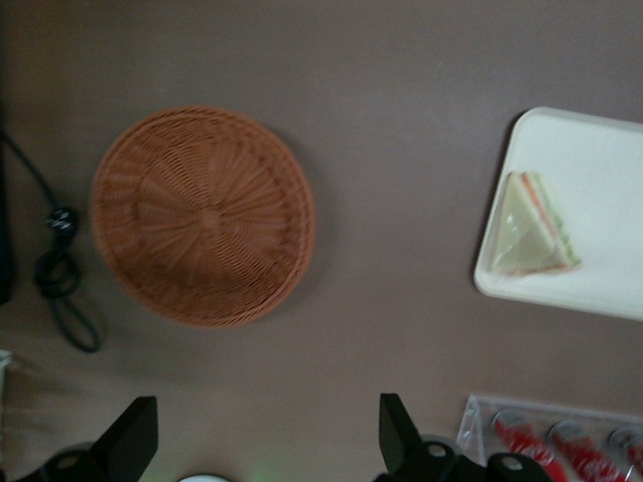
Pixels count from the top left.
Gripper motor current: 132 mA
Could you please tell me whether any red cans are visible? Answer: Yes, there are red cans in the lower right corner.
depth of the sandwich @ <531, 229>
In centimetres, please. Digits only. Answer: 55.5
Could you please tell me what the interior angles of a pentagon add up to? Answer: 540 degrees
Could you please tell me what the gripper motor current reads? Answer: The gripper motor current reads 132 mA.
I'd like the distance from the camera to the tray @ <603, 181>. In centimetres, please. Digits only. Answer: 54.2
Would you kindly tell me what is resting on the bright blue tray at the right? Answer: The tray at the right is actually white, and a triangular sandwich is resting on it.
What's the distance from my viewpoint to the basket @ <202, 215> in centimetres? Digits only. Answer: 54.2
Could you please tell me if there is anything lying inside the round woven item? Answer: No, the round woven item looks empty.
